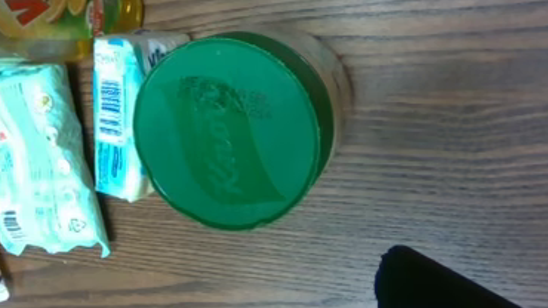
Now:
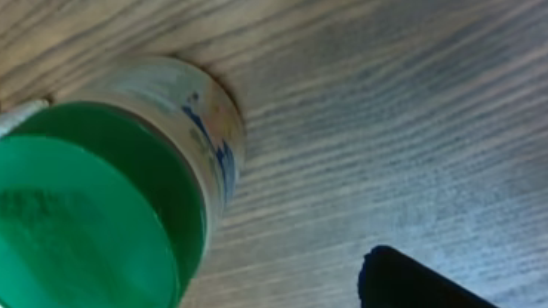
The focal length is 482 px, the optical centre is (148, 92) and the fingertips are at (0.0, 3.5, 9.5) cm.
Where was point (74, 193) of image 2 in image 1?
[256, 93]
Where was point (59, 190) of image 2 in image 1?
[244, 88]
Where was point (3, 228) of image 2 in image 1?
[176, 105]
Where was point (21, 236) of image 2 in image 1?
[189, 115]
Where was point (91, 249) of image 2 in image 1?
[245, 141]
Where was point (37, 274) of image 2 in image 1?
[187, 148]
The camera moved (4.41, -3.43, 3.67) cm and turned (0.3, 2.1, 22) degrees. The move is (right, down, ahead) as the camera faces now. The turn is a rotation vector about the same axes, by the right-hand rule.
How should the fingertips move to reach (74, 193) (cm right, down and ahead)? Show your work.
Same point in image 1: (256, 93)
Lens distortion: small
Corrected for the turn = (256, 93) rotated by (-0.3, -2.1, -22) degrees = (231, 59)
Disparity in x = 231 - 74 = 157 px
Pixels from centre = 231 - 148 = 83 px
Depth = (focal length * move right - pixels from centre * move ahead) / disparity = (482 * 4.41 - 83 * 3.67) / 157 = (2125.62 - 304.61) / 157 = 1821.01 / 157 = 11.6 cm
Right of the camera = (x - centre x) * depth / focal length = (74 - 148) * 11.6 / 482 = -1.8 cm
Down from the camera = (y - centre y) * depth / focal length = (193 - 92) * 11.6 / 482 = 2.4 cm
From the fingertips = (right, down, depth) - fingertips = (-1.8, 2.4, 11.6) - (0.0, 3.5, 9.5) = (-1.8, -1.1, 2.1) cm
Between the fingers? no
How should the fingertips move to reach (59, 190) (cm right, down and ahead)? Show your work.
Same point in image 1: (244, 88)
Lens distortion: small
Corrected for the turn = (244, 88) rotated by (-0.3, -2.1, -22) degrees = (218, 58)
Disparity in x = 218 - 59 = 159 px
Pixels from centre = 218 - 148 = 70 px
Depth = (focal length * move right - pixels from centre * move ahead) / disparity = (482 * 4.41 - 70 * 3.67) / 159 = (2125.62 - 256.9) / 159 = 1868.72 / 159 = 11.8 cm
Right of the camera = (x - centre x) * depth / focal length = (59 - 148) * 11.8 / 482 = -2.2 cm
Down from the camera = (y - centre y) * depth / focal length = (190 - 92) * 11.8 / 482 = 2.4 cm
From the fingertips = (right, down, depth) - fingertips = (-2.2, 2.4, 11.8) - (0.0, 3.5, 9.5) = (-2.2, -1.1, 2.3) cm
Between the fingers? no
